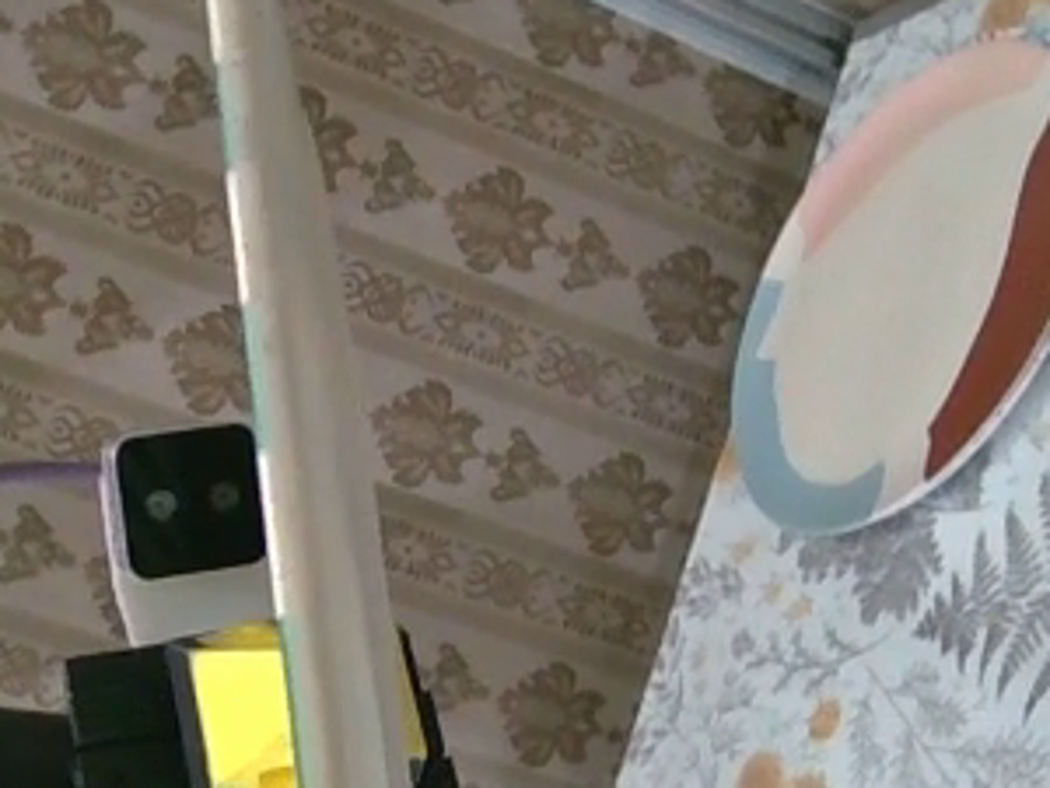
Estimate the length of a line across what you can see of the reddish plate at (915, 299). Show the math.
True size: about 25.2 cm
Opposite edges: (786, 527), (1047, 48)
Size in pixels = sqrt((1047 - 786)^2 + (527 - 48)^2) = 545 px
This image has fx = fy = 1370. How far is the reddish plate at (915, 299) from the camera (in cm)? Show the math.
Distance = focal length * true size / size in pixels = 1370 * 25.2 / 545 = 63.3 cm
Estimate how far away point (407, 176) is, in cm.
84.7
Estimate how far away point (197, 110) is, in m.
0.82
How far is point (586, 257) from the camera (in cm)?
87.3
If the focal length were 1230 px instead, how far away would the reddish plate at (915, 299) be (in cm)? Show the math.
Distance = focal length * true size / size in pixels = 1230 * 25.2 / 545 = 56.9 cm
